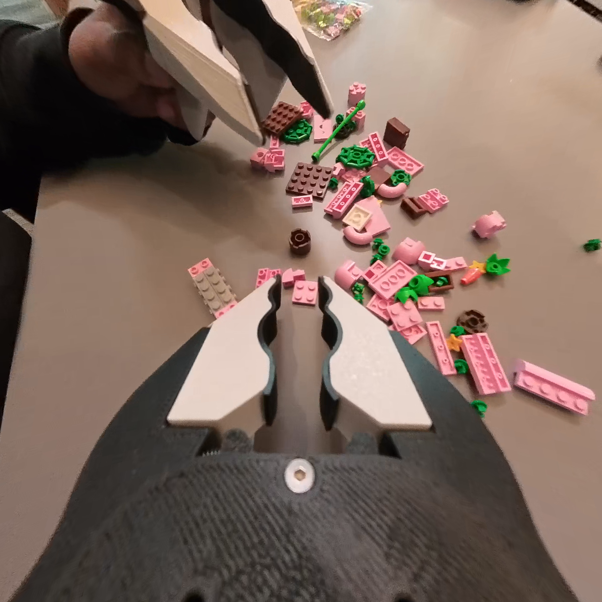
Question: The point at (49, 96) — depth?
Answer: 18.9 centimetres.

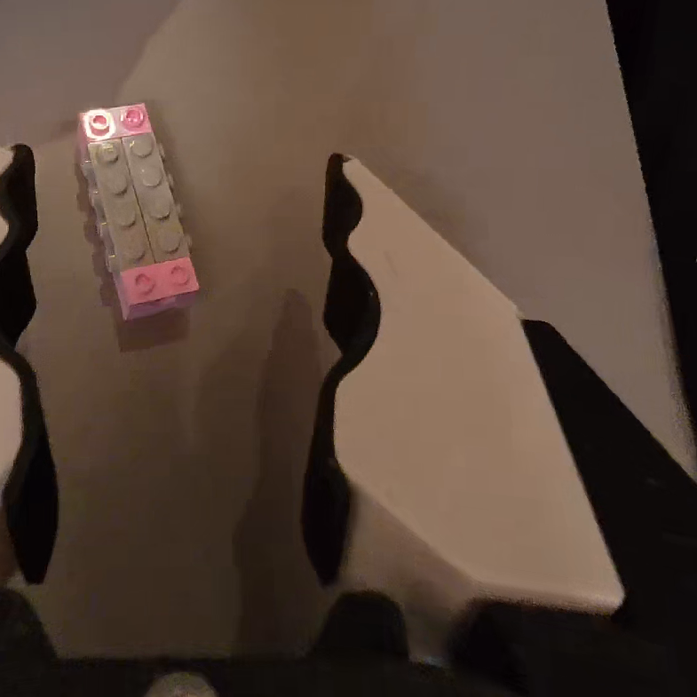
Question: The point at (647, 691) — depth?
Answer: 6.7 centimetres.

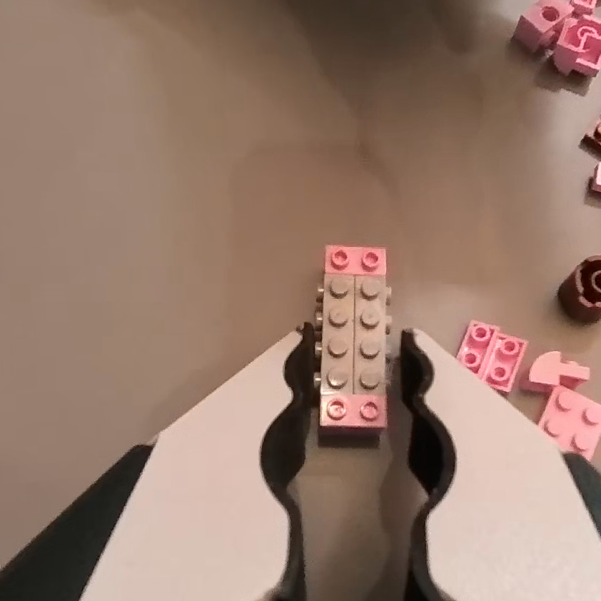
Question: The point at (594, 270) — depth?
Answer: 15.7 centimetres.

